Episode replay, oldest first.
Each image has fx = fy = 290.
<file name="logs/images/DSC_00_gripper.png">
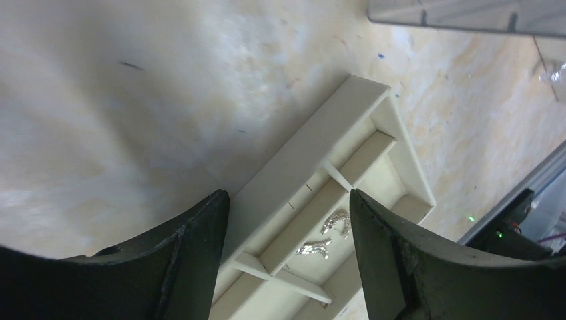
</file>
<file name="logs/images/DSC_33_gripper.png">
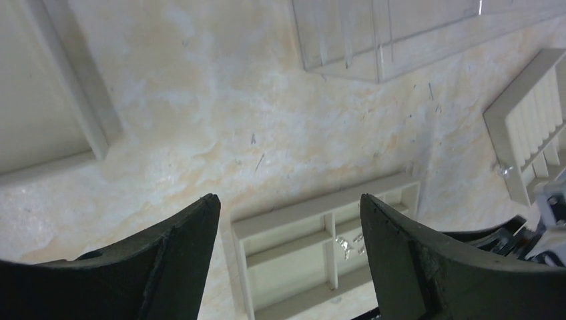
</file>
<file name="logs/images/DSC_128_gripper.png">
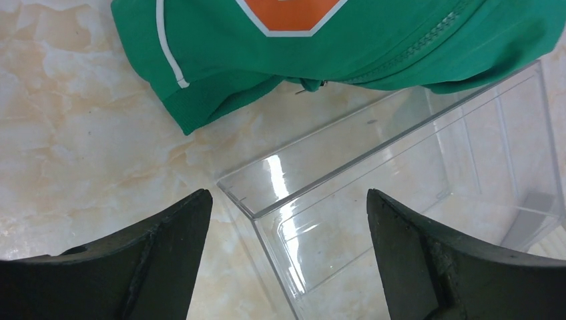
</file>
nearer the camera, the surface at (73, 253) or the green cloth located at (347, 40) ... surface at (73, 253)
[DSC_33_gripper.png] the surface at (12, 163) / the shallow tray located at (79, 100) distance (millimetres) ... 66
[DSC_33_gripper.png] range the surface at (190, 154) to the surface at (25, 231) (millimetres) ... 135
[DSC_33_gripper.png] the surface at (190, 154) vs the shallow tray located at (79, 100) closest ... shallow tray located at (79, 100)
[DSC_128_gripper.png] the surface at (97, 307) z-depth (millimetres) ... 62
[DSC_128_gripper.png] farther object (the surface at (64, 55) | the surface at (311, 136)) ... surface at (311, 136)
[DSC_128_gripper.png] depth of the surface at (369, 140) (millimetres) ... 277
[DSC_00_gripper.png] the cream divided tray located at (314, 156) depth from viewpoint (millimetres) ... 140
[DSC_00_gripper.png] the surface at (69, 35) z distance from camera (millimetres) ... 94
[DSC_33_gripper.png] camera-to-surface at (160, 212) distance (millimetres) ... 258
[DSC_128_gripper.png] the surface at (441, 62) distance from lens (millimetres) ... 162
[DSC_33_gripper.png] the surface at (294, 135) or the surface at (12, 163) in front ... surface at (12, 163)
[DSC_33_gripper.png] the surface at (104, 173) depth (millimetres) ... 228
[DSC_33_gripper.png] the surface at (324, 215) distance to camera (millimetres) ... 317
